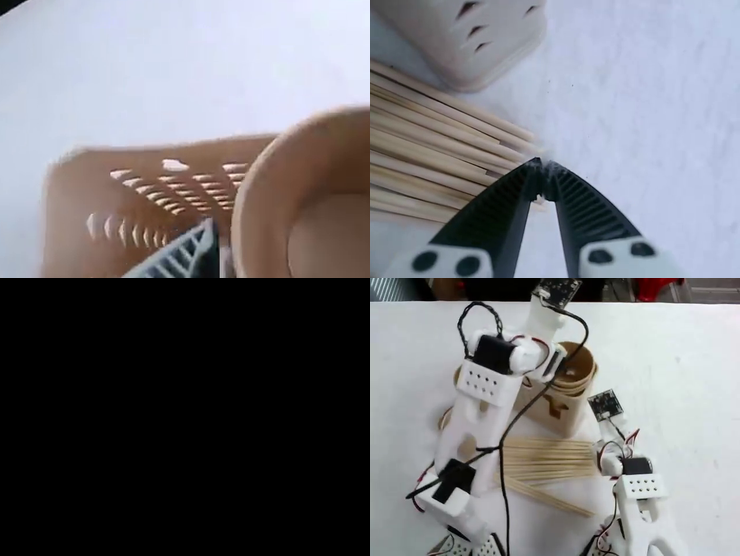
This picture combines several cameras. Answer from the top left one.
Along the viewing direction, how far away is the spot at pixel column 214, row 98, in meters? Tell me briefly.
It's about 0.335 meters away.
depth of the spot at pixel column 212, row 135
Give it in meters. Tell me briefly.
About 0.327 meters.
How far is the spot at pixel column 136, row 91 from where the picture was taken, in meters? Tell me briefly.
Roughly 0.349 meters.
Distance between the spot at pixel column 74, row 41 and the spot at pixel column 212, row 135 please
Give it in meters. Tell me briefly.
~0.132 meters
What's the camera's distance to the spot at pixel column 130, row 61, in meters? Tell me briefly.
Close to 0.358 meters.
